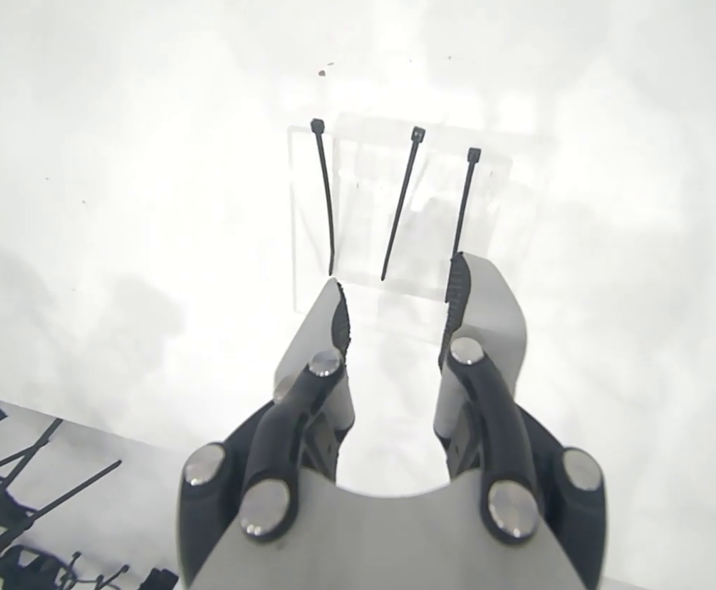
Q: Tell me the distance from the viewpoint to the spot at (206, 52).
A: 6.9 inches
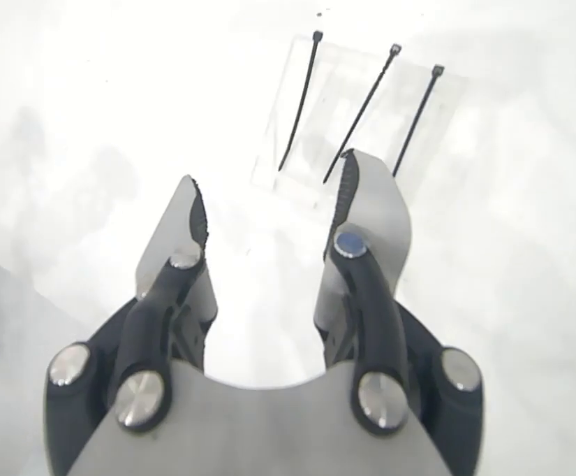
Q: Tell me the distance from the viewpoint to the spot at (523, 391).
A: 8.7 inches
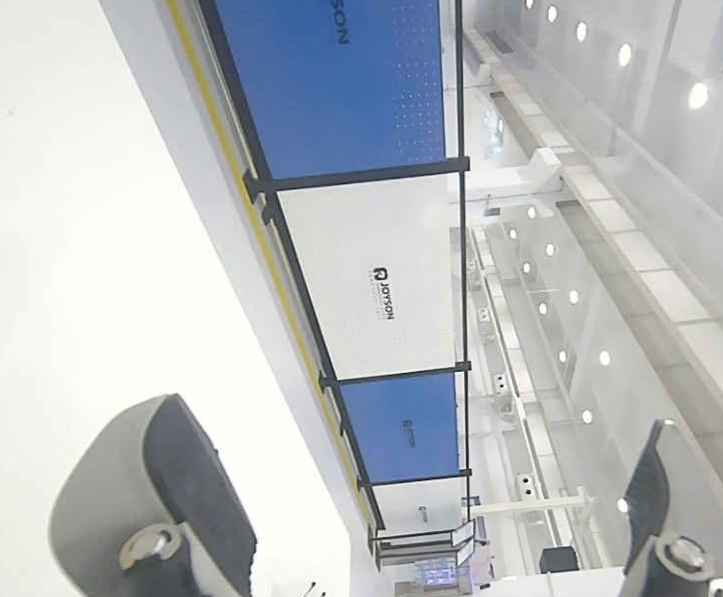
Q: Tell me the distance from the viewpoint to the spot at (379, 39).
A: 50.6 inches
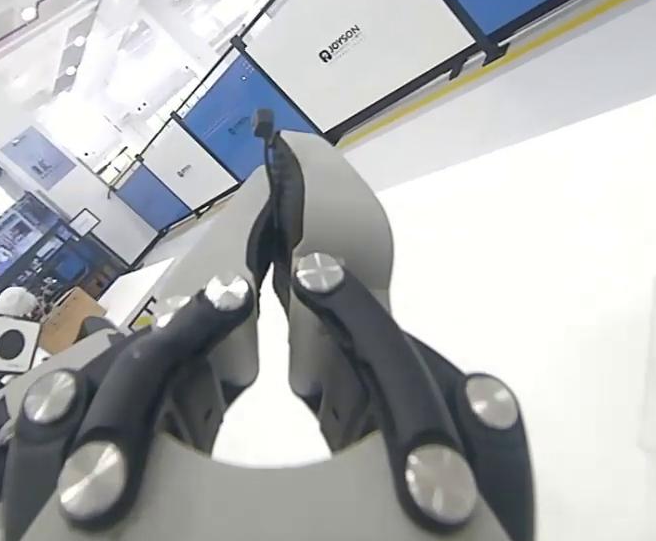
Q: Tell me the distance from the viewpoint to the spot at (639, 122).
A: 14.6 inches
